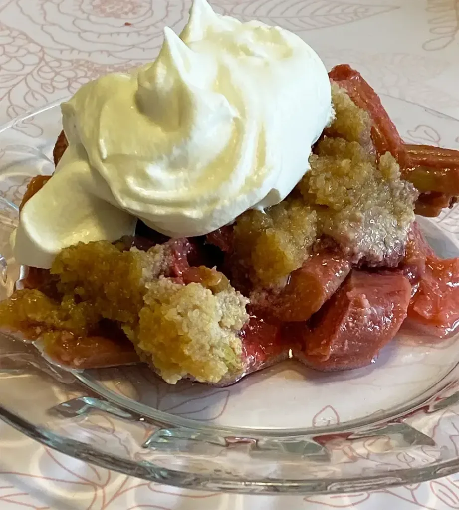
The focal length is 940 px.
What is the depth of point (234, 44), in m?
0.243
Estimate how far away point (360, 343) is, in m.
0.244
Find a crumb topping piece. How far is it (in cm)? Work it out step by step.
Position in the image: (190, 330)
Opposite edges: (140, 318), (241, 342)
Size in pixels = √((241 - 140)² + (342 - 318)²) = 104 px
True size ≈ 2.5 cm
Depth = focal length × true size / size in pixels = 940 × 2.5 / 104 = 22.6 cm
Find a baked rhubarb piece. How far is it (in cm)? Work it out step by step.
Position in the image: (356, 321)
Opposite edges: (308, 365), (404, 276)
Size in pixels = √((404 - 308)² + (365 - 276)²) = 131 px
True size ≈ 3.4 cm
Depth = focal length × true size / size in pixels = 940 × 3.4 / 131 = 24.4 cm
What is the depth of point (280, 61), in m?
0.243
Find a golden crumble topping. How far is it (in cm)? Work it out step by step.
Position in the image: (360, 201)
Opposite edges: (319, 142), (399, 260)
Size in pixels = √((399 - 319)² + (260 - 142)²) = 143 px
True size ≈ 3.8 cm
Depth = focal length × true size / size in pixels = 940 × 3.8 / 143 = 25.0 cm
